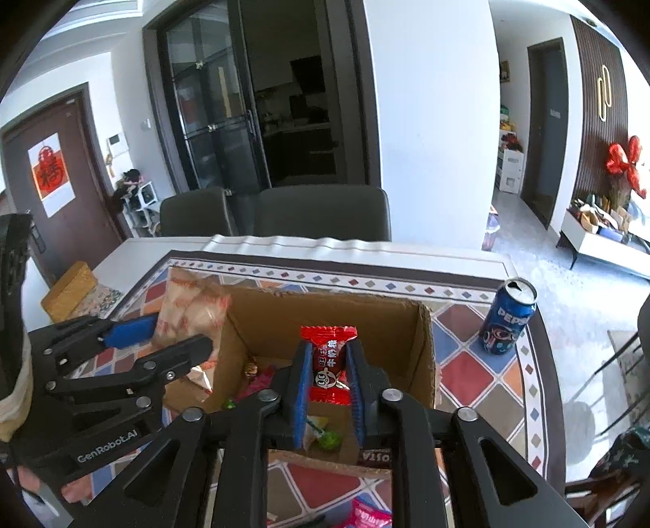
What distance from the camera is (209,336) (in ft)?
0.472

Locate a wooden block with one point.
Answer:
[69,292]

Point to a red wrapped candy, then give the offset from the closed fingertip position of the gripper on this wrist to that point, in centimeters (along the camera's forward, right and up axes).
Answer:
(328, 358), offset (-1.4, -0.1, -0.1)

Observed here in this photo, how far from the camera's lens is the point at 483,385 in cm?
27.5

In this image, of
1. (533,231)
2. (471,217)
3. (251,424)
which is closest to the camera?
(251,424)

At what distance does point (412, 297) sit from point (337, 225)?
0.280m

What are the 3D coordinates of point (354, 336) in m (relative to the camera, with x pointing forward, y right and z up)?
(0.120, 0.012, -0.028)

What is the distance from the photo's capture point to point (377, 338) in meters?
0.255

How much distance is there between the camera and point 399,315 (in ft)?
0.743

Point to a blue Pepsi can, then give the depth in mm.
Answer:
(508, 316), 257 mm

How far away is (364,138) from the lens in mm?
1109

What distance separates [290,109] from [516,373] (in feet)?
12.002

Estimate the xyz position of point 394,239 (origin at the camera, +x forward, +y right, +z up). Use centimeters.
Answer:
(138.7, 37.5, 22.8)

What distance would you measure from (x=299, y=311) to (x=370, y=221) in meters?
0.397

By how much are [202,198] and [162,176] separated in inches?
50.61

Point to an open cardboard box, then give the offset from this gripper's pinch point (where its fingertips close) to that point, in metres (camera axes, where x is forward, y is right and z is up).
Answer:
(426, 336), offset (0.067, 0.081, -0.012)

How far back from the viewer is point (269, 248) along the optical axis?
60.7 centimetres

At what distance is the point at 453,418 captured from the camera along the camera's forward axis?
0.063 metres

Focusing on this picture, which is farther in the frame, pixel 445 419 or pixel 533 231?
pixel 533 231

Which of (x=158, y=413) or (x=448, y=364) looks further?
(x=448, y=364)

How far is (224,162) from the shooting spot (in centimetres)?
151.3
